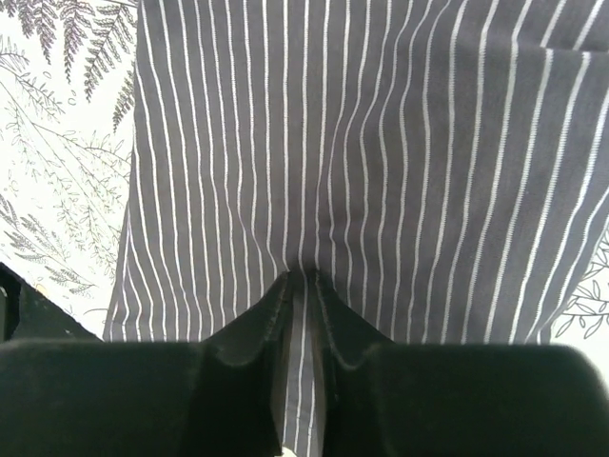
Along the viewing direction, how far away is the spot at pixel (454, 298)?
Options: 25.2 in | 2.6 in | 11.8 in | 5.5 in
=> 5.5 in
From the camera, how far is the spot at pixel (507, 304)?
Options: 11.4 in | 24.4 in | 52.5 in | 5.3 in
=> 5.3 in
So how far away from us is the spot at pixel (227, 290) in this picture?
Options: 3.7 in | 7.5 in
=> 7.5 in
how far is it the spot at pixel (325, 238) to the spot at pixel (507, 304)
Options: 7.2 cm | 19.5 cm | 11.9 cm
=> 7.2 cm
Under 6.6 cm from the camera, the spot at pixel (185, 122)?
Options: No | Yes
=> No
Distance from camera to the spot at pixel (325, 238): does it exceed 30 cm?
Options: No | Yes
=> No
